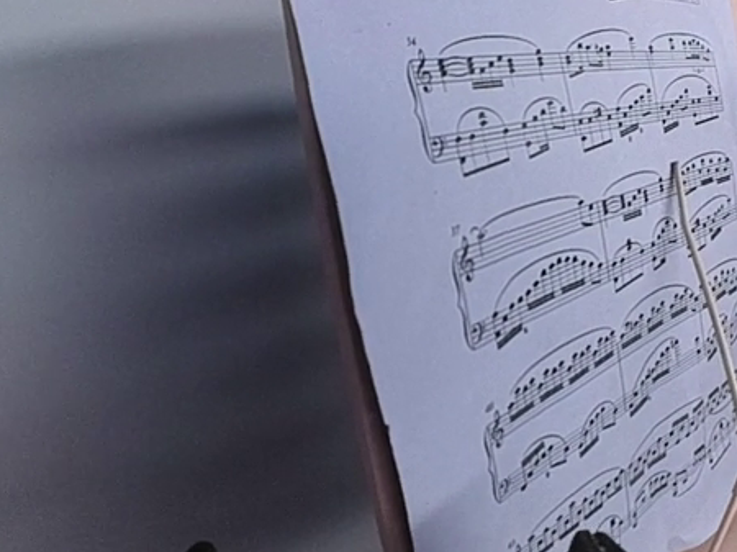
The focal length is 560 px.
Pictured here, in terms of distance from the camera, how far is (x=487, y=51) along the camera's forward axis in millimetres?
132

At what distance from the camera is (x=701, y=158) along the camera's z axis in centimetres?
18.2

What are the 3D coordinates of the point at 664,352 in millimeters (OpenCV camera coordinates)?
(102, 27, 175)

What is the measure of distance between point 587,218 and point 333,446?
55.4cm

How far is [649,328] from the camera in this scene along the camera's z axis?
17.0 centimetres

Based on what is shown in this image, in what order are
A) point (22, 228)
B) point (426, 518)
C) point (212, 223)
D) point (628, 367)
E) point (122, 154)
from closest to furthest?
point (426, 518) → point (628, 367) → point (22, 228) → point (122, 154) → point (212, 223)

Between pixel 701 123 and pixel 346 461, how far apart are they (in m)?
0.584

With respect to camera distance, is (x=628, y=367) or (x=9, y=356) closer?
(x=628, y=367)

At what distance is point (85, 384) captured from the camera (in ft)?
1.523

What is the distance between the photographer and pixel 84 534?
0.472 m

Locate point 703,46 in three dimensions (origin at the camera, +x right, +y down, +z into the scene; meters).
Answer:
(0.131, -0.090, 0.181)

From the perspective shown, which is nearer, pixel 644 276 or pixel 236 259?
pixel 644 276

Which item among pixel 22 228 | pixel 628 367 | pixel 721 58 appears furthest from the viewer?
pixel 22 228

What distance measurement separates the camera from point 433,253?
0.413 feet

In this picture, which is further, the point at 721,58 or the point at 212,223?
the point at 212,223

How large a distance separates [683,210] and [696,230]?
0.041 feet

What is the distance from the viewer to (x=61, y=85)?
16.26 inches

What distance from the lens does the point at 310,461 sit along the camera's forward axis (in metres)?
0.633

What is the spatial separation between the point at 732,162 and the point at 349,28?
0.173 m

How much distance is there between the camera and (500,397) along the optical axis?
13.8 cm

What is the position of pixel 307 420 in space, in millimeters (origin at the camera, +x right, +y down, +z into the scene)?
(-70, 163, 623)

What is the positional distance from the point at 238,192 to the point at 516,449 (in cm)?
44.5

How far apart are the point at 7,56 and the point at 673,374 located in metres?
0.508
